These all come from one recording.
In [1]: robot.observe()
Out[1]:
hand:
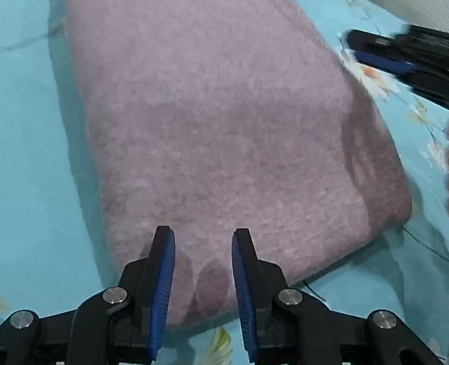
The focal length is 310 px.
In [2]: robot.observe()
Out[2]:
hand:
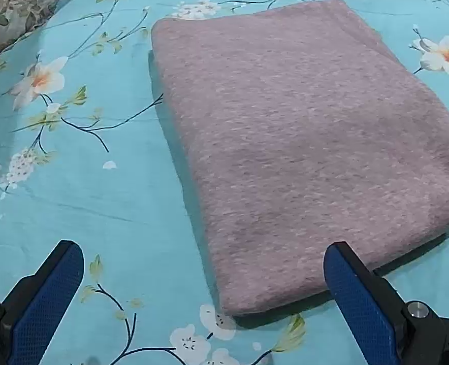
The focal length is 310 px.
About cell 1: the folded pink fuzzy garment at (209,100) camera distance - 16 cm
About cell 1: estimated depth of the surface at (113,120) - 14 cm
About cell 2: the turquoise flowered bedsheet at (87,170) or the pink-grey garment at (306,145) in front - the pink-grey garment
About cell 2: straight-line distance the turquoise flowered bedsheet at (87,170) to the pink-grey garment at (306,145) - 19 cm
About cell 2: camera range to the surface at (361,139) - 21 cm
